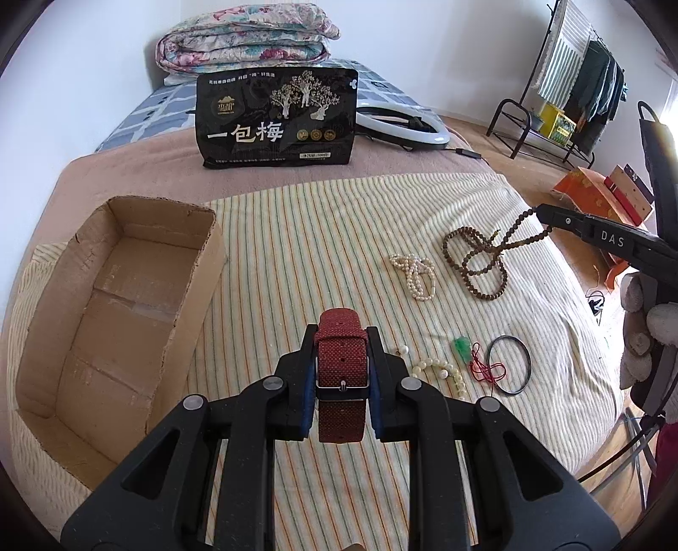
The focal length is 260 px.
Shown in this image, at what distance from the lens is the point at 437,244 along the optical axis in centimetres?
30.8

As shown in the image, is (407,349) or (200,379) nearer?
(200,379)

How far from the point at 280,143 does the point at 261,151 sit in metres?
0.030

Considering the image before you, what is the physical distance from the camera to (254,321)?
220 mm

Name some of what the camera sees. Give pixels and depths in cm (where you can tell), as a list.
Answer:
- red woven watch strap (341, 365): 9.5 cm
- dark bangle (509, 365)
- necklace (479, 263)
- open cardboard box (110, 297)
- pale bead bracelet (441, 373)
- pearl strand (415, 276)

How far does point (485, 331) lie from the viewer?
0.248 meters

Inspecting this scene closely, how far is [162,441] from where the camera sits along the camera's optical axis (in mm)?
47

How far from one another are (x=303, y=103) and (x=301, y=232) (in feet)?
0.639

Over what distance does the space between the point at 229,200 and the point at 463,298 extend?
0.996ft

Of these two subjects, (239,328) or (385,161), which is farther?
(385,161)

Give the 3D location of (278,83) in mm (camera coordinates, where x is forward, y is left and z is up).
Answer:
(289, 85, 254)

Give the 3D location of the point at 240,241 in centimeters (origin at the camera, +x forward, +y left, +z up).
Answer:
(27.1, 10.8, 2.9)

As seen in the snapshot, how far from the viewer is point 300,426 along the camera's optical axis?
2.56 inches

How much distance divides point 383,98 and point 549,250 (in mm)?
671

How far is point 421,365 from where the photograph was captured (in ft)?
0.708

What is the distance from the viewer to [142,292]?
0.207 m

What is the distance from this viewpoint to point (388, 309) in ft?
0.814

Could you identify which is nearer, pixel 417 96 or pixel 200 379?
pixel 200 379
